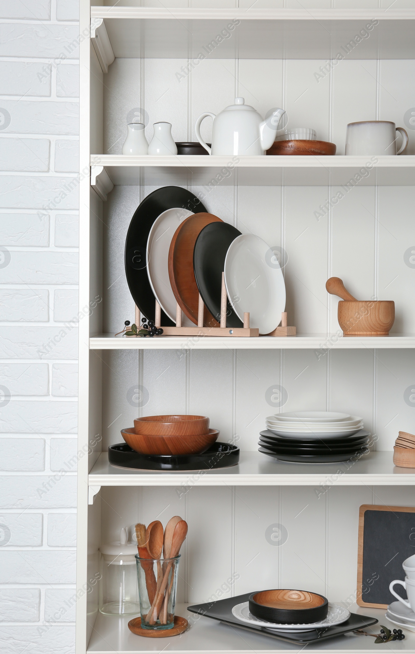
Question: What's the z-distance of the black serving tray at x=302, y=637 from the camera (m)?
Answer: 1.55 m

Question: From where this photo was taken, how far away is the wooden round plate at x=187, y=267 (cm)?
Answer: 170 cm

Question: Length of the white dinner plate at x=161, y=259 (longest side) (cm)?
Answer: 21 cm

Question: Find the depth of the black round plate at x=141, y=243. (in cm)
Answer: 173 cm

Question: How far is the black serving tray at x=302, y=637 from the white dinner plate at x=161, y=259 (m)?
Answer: 0.73 m

